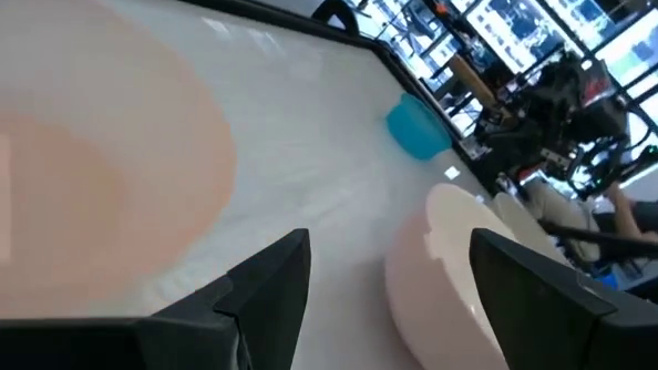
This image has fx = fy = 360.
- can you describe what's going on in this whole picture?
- it's a tilted, slightly blurry view from a gripper, with two dark fingers reaching in from the bottom over a pale surface. a pale rounded object sits near the right finger, and a small bright blue object is further back. the background on the right is a cluttered room with bright windows.
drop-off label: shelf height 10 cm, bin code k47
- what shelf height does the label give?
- the label gives a shelf height of 10 cm.
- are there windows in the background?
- yes, there are bright windows in the upper right.
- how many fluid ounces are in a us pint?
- 16 fluid ounces
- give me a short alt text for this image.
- a gripper's view of a pale work surface in a cluttered room with big windows.
- Which way is the point at 101,192, left or right of the gripper jaws? Reply in plain English.
- I'm going with left.
